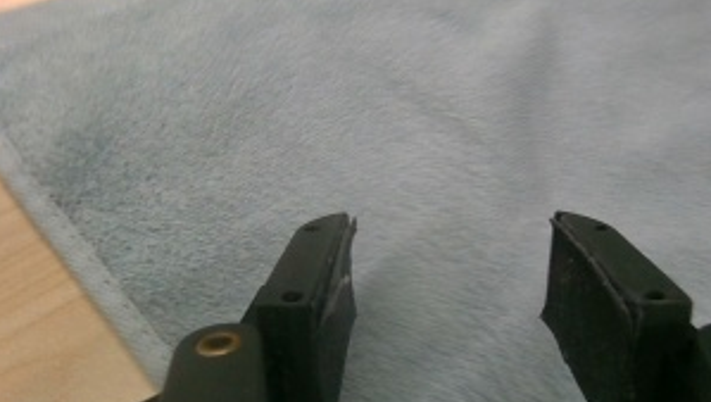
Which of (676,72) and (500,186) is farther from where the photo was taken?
(676,72)

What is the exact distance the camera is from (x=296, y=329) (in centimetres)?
7.2

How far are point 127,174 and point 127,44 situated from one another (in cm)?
5.4

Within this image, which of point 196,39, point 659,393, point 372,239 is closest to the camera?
point 659,393

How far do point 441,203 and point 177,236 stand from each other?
0.251ft

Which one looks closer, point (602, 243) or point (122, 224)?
point (602, 243)

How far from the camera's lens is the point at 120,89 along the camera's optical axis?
167 millimetres

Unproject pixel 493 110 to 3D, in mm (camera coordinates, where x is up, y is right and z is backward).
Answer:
(33, 50, -185)

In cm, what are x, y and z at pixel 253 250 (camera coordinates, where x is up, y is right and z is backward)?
(-1.4, -2.7, -14.2)

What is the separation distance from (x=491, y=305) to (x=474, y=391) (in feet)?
0.081

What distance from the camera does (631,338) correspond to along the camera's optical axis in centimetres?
6.7

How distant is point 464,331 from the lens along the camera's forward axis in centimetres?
13.7

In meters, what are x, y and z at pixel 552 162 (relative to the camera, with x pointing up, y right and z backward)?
(0.013, 0.069, -0.175)

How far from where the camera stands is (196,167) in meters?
0.154

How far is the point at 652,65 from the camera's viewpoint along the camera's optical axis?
213 millimetres

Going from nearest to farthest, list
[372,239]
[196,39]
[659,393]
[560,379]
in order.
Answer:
[659,393], [560,379], [372,239], [196,39]

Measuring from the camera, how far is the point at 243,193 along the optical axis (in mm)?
152

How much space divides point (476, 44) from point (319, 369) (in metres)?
0.165

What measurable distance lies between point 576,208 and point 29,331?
6.14 inches

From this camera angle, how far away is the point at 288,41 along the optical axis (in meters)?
0.190

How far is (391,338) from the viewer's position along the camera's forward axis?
0.133 m

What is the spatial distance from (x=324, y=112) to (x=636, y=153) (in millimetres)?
114

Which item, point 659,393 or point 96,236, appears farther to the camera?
point 96,236
